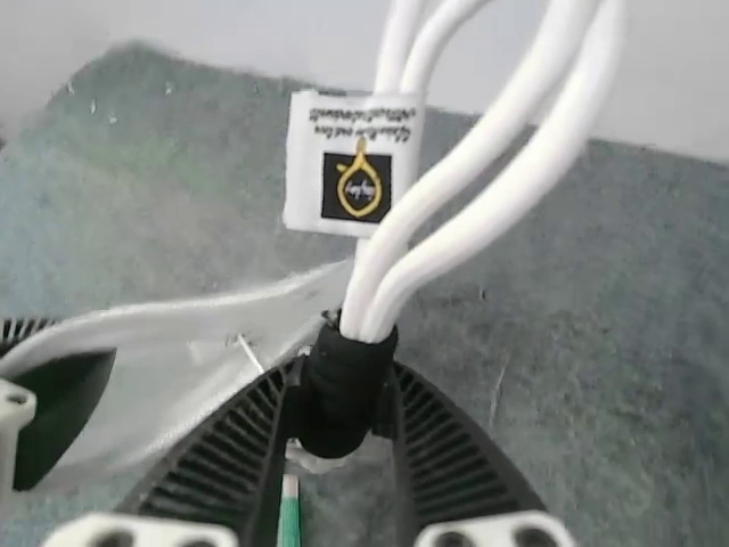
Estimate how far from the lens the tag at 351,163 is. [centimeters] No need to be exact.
11 centimeters
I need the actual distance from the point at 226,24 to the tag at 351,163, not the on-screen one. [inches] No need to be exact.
20 inches
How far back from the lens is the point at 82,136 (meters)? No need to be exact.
0.56 meters
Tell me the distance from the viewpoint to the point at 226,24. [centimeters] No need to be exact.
53 centimeters
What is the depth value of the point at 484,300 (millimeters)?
370 millimeters
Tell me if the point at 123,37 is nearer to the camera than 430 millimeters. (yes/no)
no
